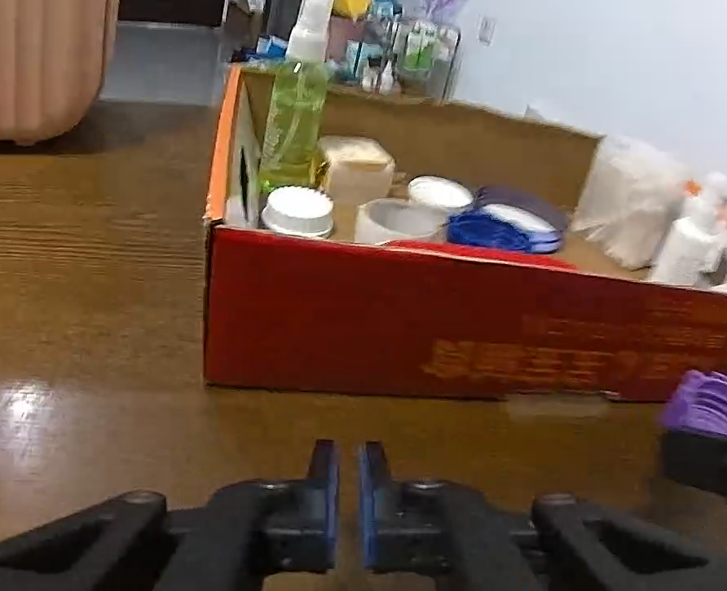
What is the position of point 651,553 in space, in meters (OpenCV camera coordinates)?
(0.043, 0.038, 0.077)

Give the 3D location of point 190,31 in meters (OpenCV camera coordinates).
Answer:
(-1.253, -1.933, 4.032)

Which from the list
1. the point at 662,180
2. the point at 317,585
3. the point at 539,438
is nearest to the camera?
the point at 317,585

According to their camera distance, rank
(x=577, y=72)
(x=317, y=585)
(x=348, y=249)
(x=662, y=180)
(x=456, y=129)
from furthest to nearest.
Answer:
(x=577, y=72)
(x=456, y=129)
(x=662, y=180)
(x=348, y=249)
(x=317, y=585)

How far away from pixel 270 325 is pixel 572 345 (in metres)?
0.125

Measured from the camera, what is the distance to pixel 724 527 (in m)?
0.220

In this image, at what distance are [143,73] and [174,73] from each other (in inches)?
6.83

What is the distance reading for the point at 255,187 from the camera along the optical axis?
356 mm

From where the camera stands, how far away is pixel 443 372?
243 millimetres

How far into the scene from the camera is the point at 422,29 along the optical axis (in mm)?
1809

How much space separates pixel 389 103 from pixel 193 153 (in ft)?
0.467

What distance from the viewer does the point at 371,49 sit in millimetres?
2066

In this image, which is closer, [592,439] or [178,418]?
[178,418]

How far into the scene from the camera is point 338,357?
232 mm

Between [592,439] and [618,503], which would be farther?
[592,439]

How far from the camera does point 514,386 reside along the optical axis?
25.5cm

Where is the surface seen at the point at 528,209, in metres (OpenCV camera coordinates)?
(0.120, -0.062, 0.430)

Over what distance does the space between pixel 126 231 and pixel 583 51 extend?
1.288m

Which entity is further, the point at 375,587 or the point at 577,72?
the point at 577,72

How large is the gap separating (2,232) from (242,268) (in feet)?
0.577

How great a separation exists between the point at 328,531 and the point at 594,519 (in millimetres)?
42

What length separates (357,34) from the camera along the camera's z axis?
2193mm

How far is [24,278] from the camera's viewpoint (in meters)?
0.259
